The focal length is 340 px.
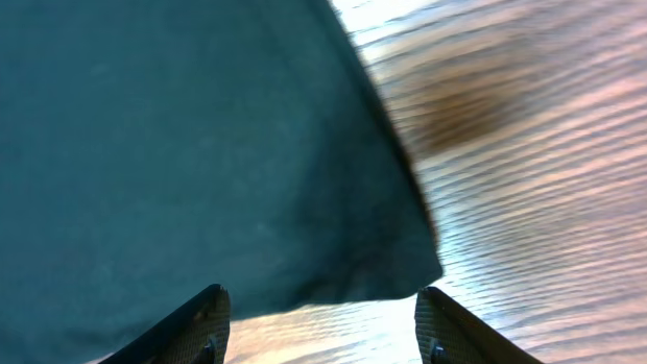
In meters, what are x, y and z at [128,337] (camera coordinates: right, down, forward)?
(-0.121, 0.096, 0.208)

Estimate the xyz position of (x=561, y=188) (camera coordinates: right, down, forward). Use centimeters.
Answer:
(8.7, 0.2, 12.3)

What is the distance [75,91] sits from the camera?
15.1cm

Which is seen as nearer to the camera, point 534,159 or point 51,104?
point 534,159

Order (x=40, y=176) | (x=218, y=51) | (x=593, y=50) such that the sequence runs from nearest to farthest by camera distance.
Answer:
(x=593, y=50), (x=218, y=51), (x=40, y=176)

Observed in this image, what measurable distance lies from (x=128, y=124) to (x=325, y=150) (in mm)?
91

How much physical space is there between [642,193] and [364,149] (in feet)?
0.322

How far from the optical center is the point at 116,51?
0.458ft

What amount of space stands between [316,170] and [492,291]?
0.091m

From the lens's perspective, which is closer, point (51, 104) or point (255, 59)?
point (255, 59)

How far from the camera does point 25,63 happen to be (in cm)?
15.1

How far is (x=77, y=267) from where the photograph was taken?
19.4cm

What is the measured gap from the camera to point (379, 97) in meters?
0.125

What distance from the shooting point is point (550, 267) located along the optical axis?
0.135 metres

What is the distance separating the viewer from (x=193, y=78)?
137 millimetres

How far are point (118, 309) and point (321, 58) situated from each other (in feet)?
0.616

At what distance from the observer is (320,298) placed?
0.165 meters

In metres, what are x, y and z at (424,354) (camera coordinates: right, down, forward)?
(0.026, 0.045, 0.089)

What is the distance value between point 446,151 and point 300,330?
0.383ft

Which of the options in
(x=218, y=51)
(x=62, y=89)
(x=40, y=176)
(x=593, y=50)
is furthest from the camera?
(x=40, y=176)

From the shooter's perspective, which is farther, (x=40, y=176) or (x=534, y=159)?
(x=40, y=176)

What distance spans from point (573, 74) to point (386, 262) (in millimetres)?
96

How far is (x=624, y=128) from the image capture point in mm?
112
